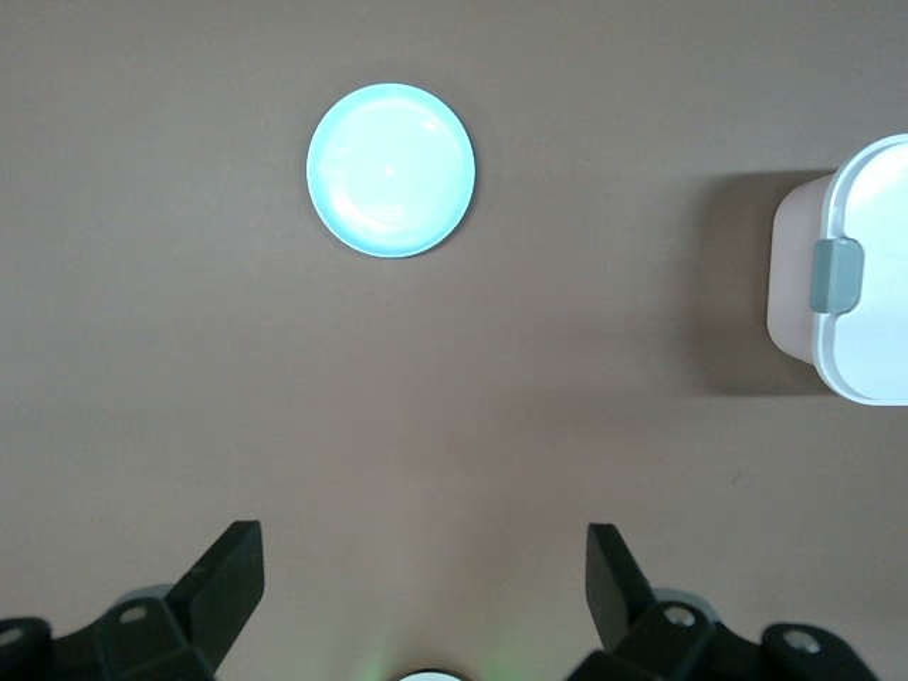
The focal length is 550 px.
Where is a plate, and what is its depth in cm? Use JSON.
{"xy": [389, 162], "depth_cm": 61.3}
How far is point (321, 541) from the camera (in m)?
0.691
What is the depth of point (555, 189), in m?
0.618
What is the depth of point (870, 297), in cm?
47.8
